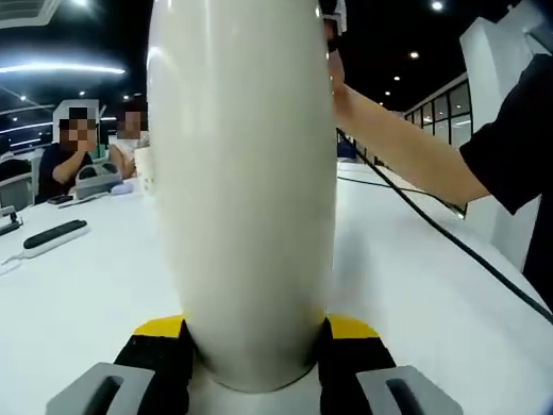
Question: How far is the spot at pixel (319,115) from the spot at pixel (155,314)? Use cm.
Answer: Looks like 14.9 centimetres.

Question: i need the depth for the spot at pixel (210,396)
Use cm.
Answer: 7.1 centimetres, roughly.

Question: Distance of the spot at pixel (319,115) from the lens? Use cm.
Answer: Depth: 6.0 centimetres.

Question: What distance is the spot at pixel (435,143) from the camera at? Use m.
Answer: I'd say 0.237 metres.

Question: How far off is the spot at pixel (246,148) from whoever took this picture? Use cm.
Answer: That's 5.3 centimetres.

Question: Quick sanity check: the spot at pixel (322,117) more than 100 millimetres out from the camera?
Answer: No.

